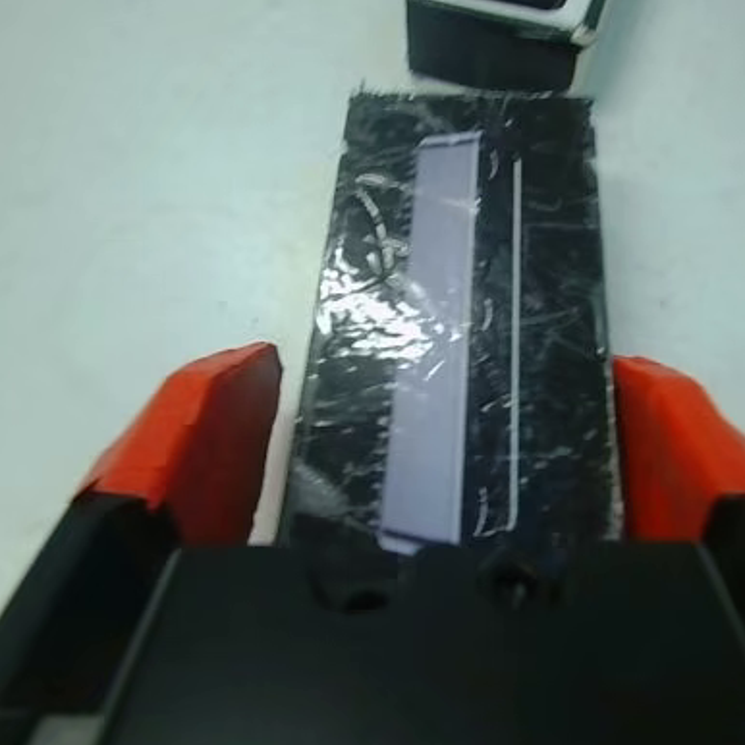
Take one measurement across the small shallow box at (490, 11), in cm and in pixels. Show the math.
Actual size ≈ 5.0 cm
Endpoints: (408, 11), (603, 11)
Apparent size = 603 - 408 = 195 px
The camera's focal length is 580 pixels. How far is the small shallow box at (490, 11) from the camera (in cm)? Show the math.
Distance from the camera = focal length × actual size / apparent size = 580 × 5.0 / 195 = 14.9 cm
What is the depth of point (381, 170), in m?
0.123
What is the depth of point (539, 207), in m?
0.118
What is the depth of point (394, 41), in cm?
17.5
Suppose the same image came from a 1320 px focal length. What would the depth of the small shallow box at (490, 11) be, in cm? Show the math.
Distance from the camera = focal length × actual size / apparent size = 1320 × 5.0 / 195 = 33.8 cm
